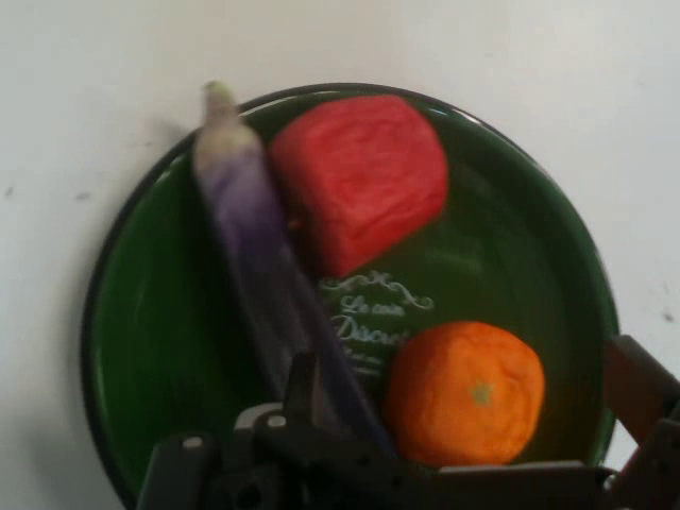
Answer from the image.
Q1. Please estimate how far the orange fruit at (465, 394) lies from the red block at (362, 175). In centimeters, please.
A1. About 9.2 cm, straight-line.

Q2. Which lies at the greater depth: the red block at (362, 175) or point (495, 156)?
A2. Looks like point (495, 156).

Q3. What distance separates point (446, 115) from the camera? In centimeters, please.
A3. I'd estimate 29.7 cm.

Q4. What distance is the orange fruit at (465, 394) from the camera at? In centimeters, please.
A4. 24.4 cm.

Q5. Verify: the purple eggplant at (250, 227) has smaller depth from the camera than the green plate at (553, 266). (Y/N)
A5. Y

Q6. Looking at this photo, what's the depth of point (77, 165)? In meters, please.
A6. I'd estimate 0.284 m.

